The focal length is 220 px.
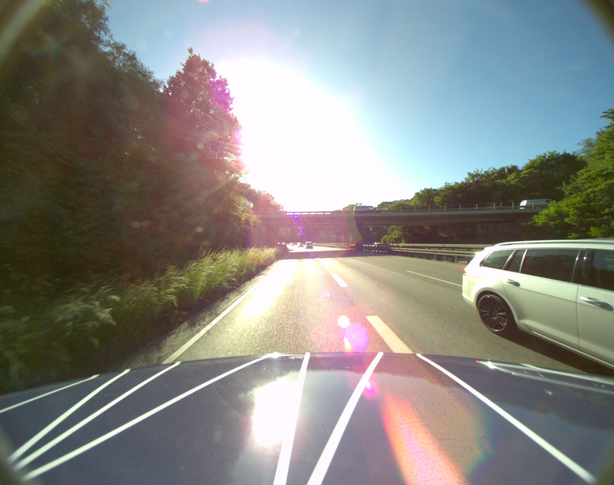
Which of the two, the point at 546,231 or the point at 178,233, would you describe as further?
the point at 546,231

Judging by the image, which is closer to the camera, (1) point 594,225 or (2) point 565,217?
(1) point 594,225

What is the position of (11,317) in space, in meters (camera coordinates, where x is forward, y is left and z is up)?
(4.37, 6.00, -1.47)

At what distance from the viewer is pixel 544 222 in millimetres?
24352

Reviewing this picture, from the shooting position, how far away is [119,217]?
24.2ft

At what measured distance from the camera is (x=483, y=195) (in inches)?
1849

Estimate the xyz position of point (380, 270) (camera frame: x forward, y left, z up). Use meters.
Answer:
(11.97, -4.00, -1.42)

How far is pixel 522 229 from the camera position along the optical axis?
28.3m

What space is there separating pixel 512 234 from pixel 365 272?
34490 mm

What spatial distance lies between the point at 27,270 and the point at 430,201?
5893 cm

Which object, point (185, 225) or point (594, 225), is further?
point (594, 225)

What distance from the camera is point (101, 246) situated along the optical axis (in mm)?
6509

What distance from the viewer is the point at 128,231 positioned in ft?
28.3

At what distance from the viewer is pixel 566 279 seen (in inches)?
129

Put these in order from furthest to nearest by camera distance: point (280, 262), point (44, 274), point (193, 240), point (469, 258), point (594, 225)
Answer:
point (594, 225), point (280, 262), point (193, 240), point (44, 274), point (469, 258)

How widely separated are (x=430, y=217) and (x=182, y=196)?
36398 millimetres

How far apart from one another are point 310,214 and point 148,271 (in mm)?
29344

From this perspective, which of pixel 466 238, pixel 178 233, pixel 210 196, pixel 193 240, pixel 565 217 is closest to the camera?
pixel 178 233

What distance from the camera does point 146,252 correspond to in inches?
331

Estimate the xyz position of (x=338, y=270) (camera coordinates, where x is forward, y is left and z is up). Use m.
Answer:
(12.40, -1.74, -1.49)

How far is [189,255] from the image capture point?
11500 mm

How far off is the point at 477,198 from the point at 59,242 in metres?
62.4

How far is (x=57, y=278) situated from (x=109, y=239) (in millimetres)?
1685
